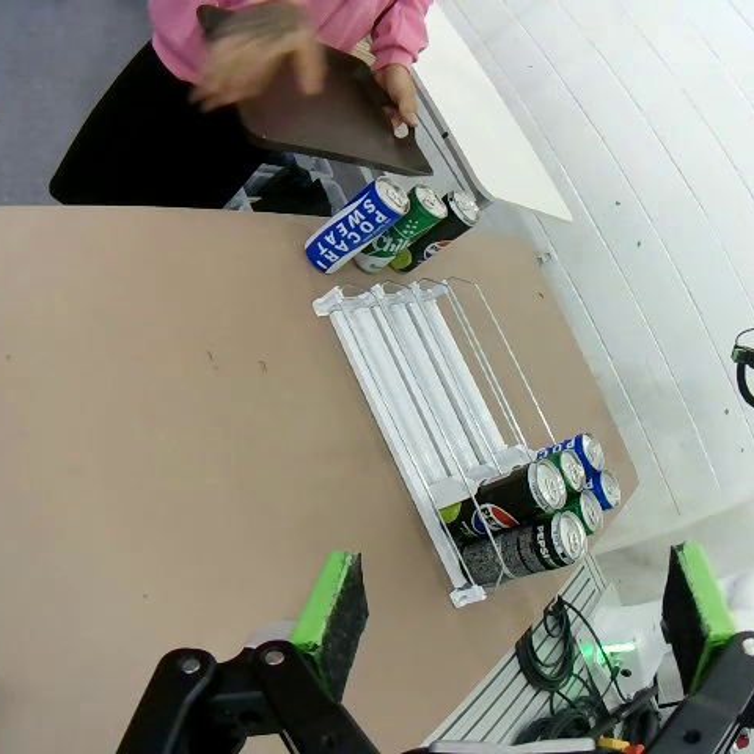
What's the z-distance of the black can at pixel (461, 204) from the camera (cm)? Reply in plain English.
Measured from the camera, the black can at pixel (461, 204) is 71.1 cm away.

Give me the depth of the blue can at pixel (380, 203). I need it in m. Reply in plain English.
The range from the camera to the blue can at pixel (380, 203) is 0.599 m.

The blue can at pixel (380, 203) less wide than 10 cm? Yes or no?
Yes

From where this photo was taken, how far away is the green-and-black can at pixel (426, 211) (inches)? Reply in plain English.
The green-and-black can at pixel (426, 211) sits 25.6 in from the camera.

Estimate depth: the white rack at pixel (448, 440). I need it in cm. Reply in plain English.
The estimated depth of the white rack at pixel (448, 440) from the camera is 70.1 cm.

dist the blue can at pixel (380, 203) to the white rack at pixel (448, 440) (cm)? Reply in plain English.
As the crow flies, the blue can at pixel (380, 203) to the white rack at pixel (448, 440) is 29.6 cm.

